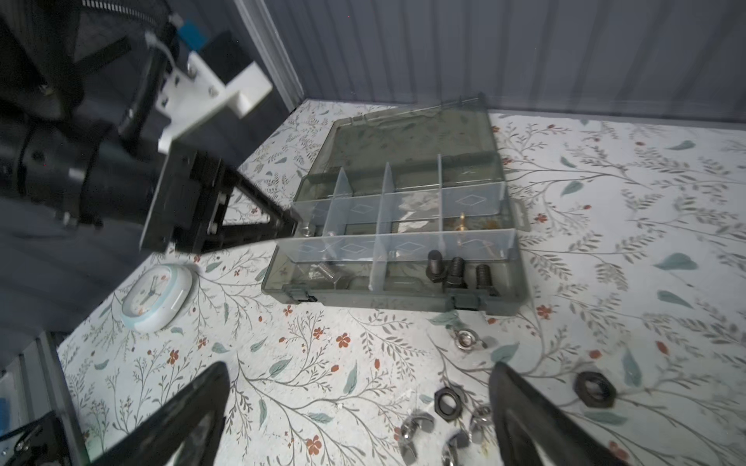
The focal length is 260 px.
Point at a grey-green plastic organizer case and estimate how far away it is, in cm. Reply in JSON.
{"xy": [392, 152], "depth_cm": 48.4}
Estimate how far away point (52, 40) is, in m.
0.119
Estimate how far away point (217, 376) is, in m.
0.089
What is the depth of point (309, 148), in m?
0.578
